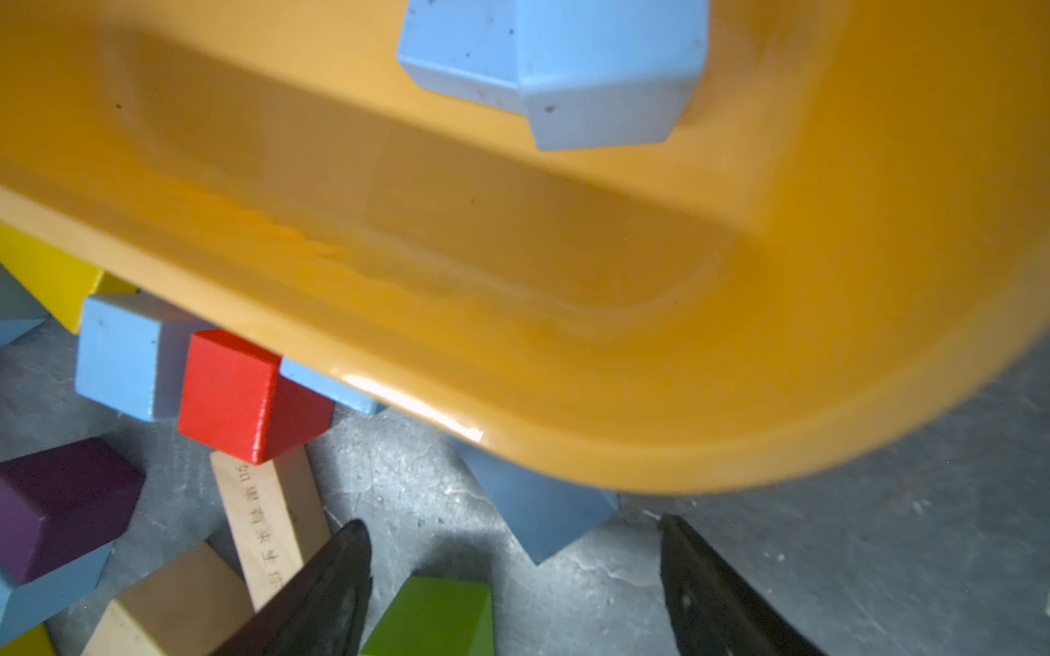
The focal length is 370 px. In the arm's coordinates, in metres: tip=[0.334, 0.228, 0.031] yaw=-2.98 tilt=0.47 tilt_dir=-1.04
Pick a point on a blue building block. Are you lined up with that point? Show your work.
Blue building block: pixel (548, 509)
Spot straight below the gripper: (520, 518)
Gap right in the picture ≈ 0.008 m
Gap up in the picture ≈ 0.003 m
Picture right, in the arm's axes = (cos(yaw), sin(yaw)) = (cos(-2.98), sin(-2.98)) = (-0.987, -0.161)
Picture up, in the arm's axes = (-sin(yaw), cos(yaw)) = (0.161, -0.987)
Move = gap right × picture right + gap up × picture up = 0.008 × (-0.987, -0.161) + 0.003 × (0.161, -0.987) = (-0.007, -0.004) m
Target = tip + move = (0.334, 0.228) + (-0.007, -0.004) = (0.327, 0.224) m
Length of the move = √((-0.007)² + (-0.004)²) = 0.008 m
Lined up (within 0.02 m)? 0.008 < 0.02, so yes
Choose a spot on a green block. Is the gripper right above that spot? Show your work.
Green block: pixel (435, 620)
Spot straight below the gripper: (520, 518)
Gap right in the picture ≈ -0.026 m
Gap up in the picture ≈ -0.032 m
Picture right, in the arm's axes = (cos(yaw), sin(yaw)) = (cos(-2.98), sin(-2.98)) = (-0.987, -0.161)
Picture up, in the arm's axes = (-sin(yaw), cos(yaw)) = (0.161, -0.987)
Move = gap right × picture right + gap up × picture up = -0.026 × (-0.987, -0.161) + (-0.032) × (0.161, -0.987) = (0.021, 0.036) m
Target = tip + move = (0.334, 0.228) + (0.021, 0.036) = (0.355, 0.264) m
Length of the move = √(0.021² + 0.036²) = 0.042 m
Lined up (within 0.02 m)? 0.042 ≥ 0.02, so no
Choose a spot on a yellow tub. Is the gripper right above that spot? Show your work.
Yellow tub: pixel (253, 165)
Spot straight below the gripper: (520, 518)
Gap right in the picture ≈ -0.093 m
Gap up in the picture ≈ 0.100 m
Picture right, in the arm's axes = (cos(yaw), sin(yaw)) = (cos(-2.98), sin(-2.98)) = (-0.987, -0.161)
Picture up, in the arm's axes = (-sin(yaw), cos(yaw)) = (0.161, -0.987)
Move = gap right × picture right + gap up × picture up = -0.093 × (-0.987, -0.161) + 0.100 × (0.161, -0.987) = (0.108, -0.084) m
Target = tip + move = (0.334, 0.228) + (0.108, -0.084) = (0.442, 0.144) m
Length of the move = √(0.108² + (-0.084)²) = 0.137 m
Lined up (within 0.02 m)? 0.137 ≥ 0.02, so no
